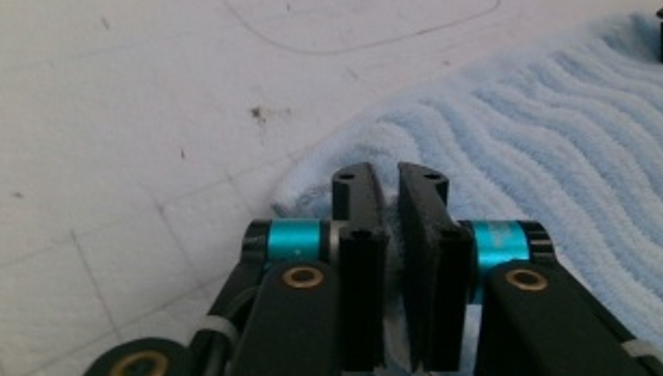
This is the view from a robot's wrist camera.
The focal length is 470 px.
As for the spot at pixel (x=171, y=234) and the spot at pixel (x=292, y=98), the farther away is the spot at pixel (x=292, y=98).
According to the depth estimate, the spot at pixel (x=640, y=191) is 16.7 cm from the camera.
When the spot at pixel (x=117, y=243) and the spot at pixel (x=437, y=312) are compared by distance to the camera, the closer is the spot at pixel (x=437, y=312).
